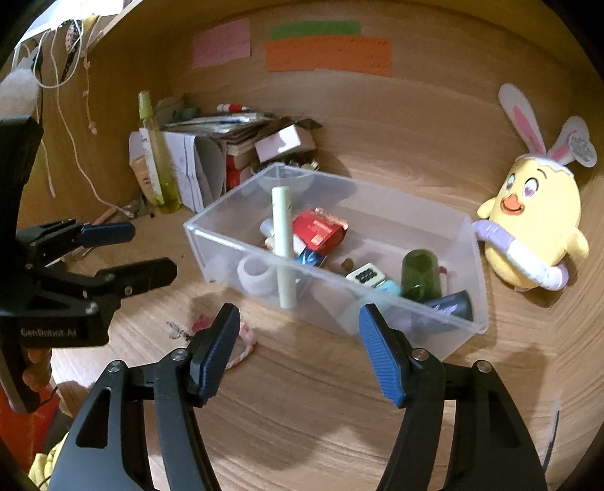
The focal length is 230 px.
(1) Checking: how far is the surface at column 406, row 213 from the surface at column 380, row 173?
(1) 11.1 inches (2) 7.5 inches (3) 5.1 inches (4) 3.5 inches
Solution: 3
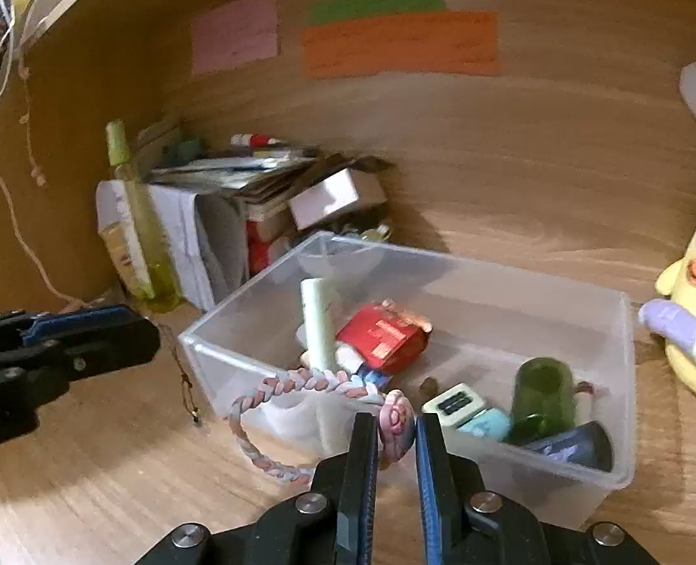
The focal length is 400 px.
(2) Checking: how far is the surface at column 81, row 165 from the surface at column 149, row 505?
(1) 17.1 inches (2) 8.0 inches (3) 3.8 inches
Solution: 1
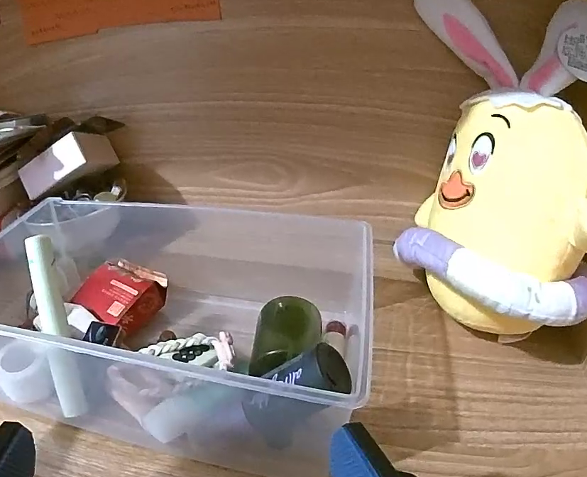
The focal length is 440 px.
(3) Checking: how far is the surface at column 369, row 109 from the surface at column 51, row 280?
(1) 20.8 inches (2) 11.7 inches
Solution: 2
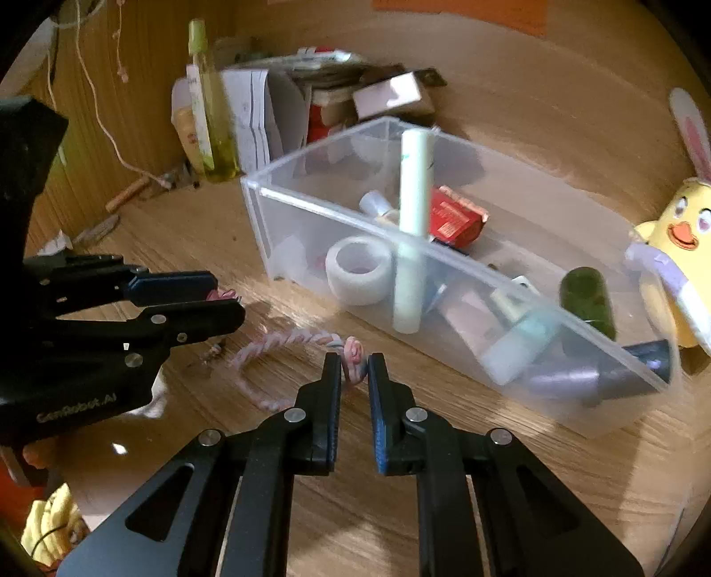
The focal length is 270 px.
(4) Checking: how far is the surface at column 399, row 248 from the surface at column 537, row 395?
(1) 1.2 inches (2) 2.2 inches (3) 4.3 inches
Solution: 3
